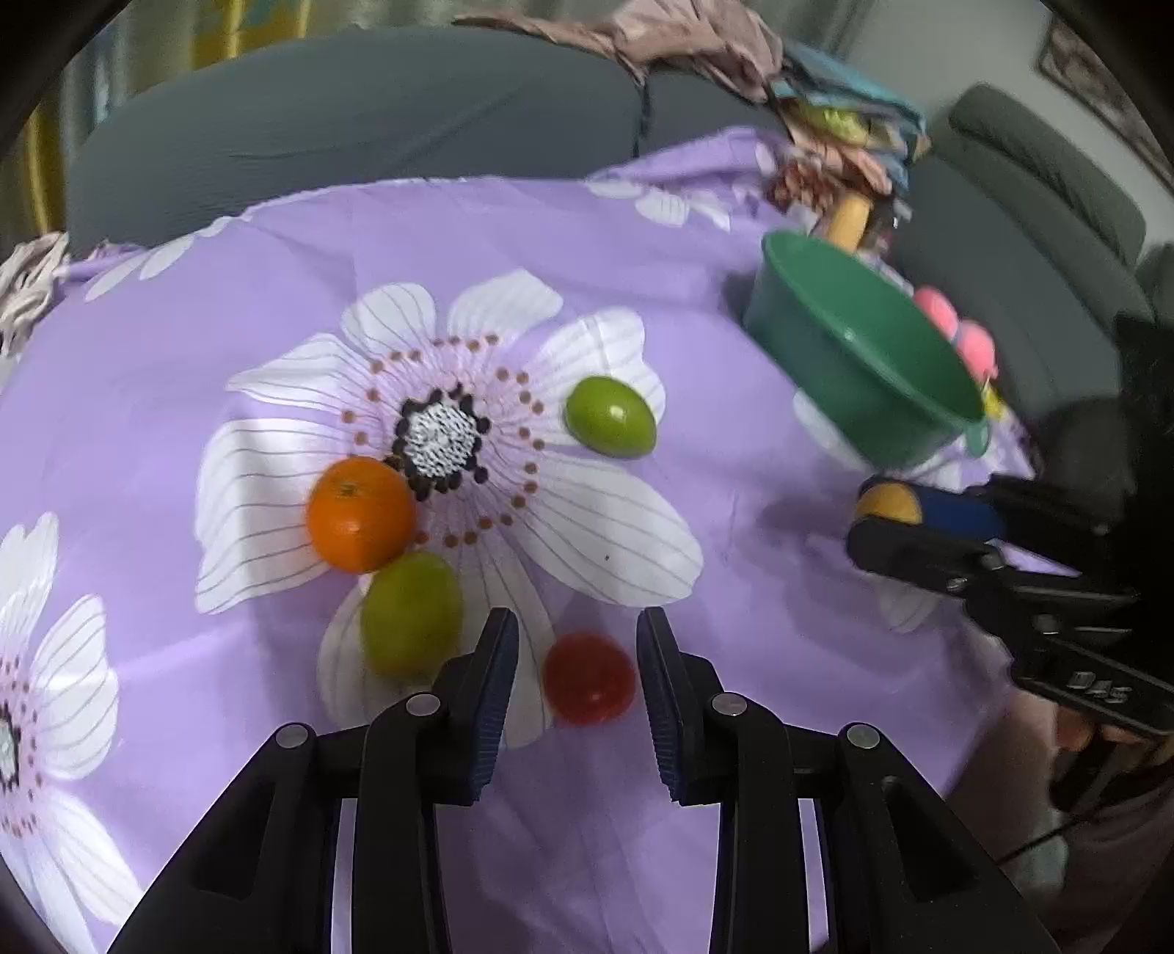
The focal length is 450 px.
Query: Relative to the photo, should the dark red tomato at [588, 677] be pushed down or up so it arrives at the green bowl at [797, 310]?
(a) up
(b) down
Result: a
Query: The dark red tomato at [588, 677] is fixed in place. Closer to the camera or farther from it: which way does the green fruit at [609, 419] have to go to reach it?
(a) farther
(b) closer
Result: b
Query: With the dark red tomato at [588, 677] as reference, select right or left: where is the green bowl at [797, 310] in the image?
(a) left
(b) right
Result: b
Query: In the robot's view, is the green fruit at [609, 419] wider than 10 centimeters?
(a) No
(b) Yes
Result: a
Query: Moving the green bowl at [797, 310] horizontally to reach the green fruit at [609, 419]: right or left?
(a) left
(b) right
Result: a
